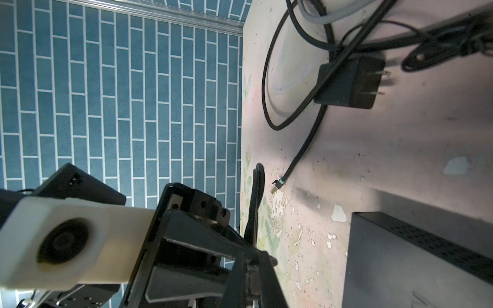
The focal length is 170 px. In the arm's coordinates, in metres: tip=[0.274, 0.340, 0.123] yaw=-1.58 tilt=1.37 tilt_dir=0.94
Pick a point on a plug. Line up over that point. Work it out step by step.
Plug: at (277, 185)
Going straight down, the gripper lands at: (373, 246)
Offset right in the image ≈ -0.178 m
Offset up in the image ≈ 0.039 m
Image right, in the arm's axes = (cos(yaw), sin(yaw)) = (cos(-1.58), sin(-1.58)) = (-0.009, -1.000)
Image up, in the arm's axes = (-sin(yaw), cos(yaw)) = (1.000, -0.009)
Move = offset right · image right + offset up · image up = -0.178 · (-0.009, -1.000) + 0.039 · (1.000, -0.009) = (0.041, 0.178) m
Goal = tip + move = (0.274, 0.340) + (0.041, 0.178) = (0.315, 0.518) m
Length of the move = √(0.041² + 0.178²) = 0.183 m
Lined up before the move (within 0.02 m)? 0.183 ≥ 0.02, so no
